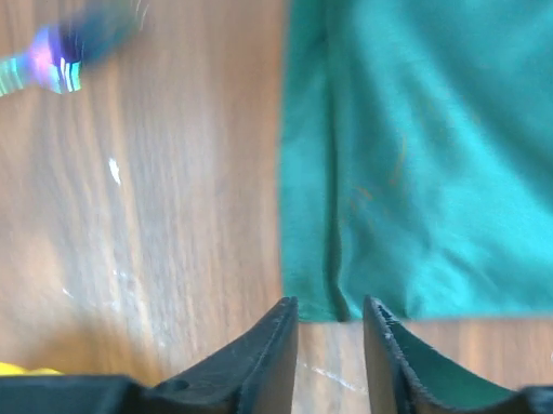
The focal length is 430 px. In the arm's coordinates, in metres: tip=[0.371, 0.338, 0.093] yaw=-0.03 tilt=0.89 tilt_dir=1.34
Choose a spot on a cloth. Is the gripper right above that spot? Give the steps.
Cloth: pixel (474, 170)
Going straight down, the gripper lands at: (294, 287)
Error right in the picture: about 0.108 m
Error up in the picture: about 0.068 m
Picture right, in the arm's axes = (cos(yaw), sin(yaw)) = (cos(-0.03), sin(-0.03)) = (1.000, -0.030)
Picture up, in the arm's axes = (-sin(yaw), cos(yaw)) = (0.030, 1.000)
Move = error right * picture right + error up * picture up = 0.108 * (1.000, -0.030) + 0.068 * (0.030, 1.000) = (0.110, 0.065) m
Goal = tip + move = (0.371, 0.338) + (0.110, 0.065) = (0.481, 0.403) m
Length of the move = sqrt(0.110^2 + 0.065^2) = 0.128 m
Lined up (within 0.02 m)? 0.128 >= 0.02, so no
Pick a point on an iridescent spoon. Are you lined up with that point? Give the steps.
Iridescent spoon: pixel (66, 48)
Going straight down, the gripper lands at: (294, 287)
Error right in the picture: about -0.114 m
Error up in the picture: about 0.122 m
Picture right, in the arm's axes = (cos(yaw), sin(yaw)) = (cos(-0.03), sin(-0.03)) = (1.000, -0.030)
Picture up, in the arm's axes = (-sin(yaw), cos(yaw)) = (0.030, 1.000)
Move = error right * picture right + error up * picture up = -0.114 * (1.000, -0.030) + 0.122 * (0.030, 1.000) = (-0.110, 0.125) m
Goal = tip + move = (0.371, 0.338) + (-0.110, 0.125) = (0.261, 0.463) m
Length of the move = sqrt((-0.110)^2 + 0.125^2) = 0.167 m
Lined up (within 0.02 m)? 0.167 >= 0.02, so no
